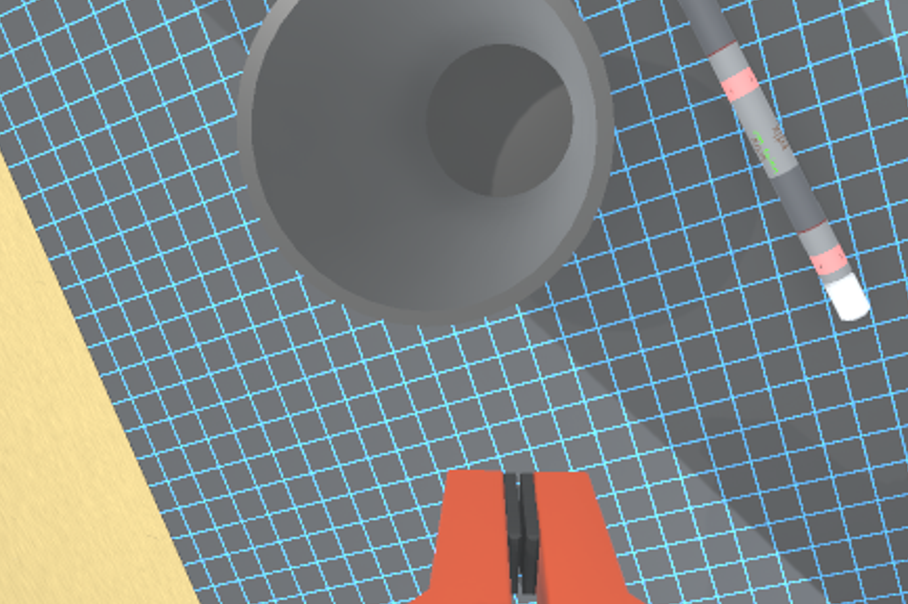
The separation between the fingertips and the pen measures 14.9 cm.
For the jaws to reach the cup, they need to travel 1.9 cm left, 1.7 cm up and 14.5 cm forward.
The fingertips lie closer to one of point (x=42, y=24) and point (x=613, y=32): point (x=613, y=32).
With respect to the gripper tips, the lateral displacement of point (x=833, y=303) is 9.5 cm right.
